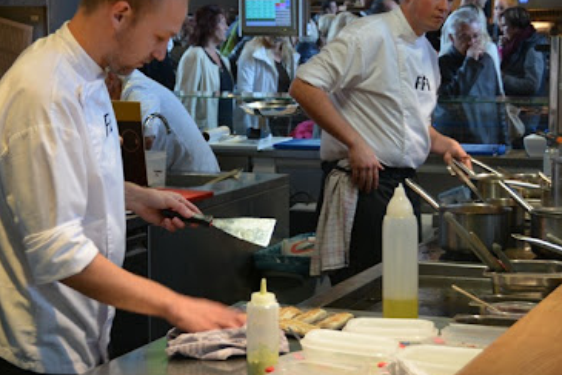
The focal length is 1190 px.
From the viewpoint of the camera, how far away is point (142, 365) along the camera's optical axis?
8.41ft

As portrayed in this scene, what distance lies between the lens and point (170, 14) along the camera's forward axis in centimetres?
278

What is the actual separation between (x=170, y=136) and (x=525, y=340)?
4.36m

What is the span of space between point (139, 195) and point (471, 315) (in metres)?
0.96

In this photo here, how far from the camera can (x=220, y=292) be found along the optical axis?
561cm

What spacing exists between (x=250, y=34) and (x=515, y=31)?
2.40 meters

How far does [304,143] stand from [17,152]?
19.2 ft

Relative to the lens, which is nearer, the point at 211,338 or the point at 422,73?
the point at 211,338

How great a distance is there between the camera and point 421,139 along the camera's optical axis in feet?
16.8

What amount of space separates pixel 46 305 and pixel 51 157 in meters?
0.41

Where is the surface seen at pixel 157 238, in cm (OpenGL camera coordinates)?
(-54, -23, -526)

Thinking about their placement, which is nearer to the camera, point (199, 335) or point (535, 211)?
point (199, 335)

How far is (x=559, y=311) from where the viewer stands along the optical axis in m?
2.39

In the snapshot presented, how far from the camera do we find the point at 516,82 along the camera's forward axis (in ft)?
30.7

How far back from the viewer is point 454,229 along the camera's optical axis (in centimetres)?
383

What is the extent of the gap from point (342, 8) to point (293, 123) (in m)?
3.96

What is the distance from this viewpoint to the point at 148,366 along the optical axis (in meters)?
2.55

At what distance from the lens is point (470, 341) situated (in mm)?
2538

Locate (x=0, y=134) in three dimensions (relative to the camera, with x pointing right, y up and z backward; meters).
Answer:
(-0.62, 0.12, -2.63)

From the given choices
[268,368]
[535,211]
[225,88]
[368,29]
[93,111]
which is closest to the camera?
[268,368]

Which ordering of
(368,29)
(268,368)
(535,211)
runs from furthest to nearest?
1. (368,29)
2. (535,211)
3. (268,368)

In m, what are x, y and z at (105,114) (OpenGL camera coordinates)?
(-0.43, 0.18, -2.89)

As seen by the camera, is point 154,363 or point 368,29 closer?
point 154,363
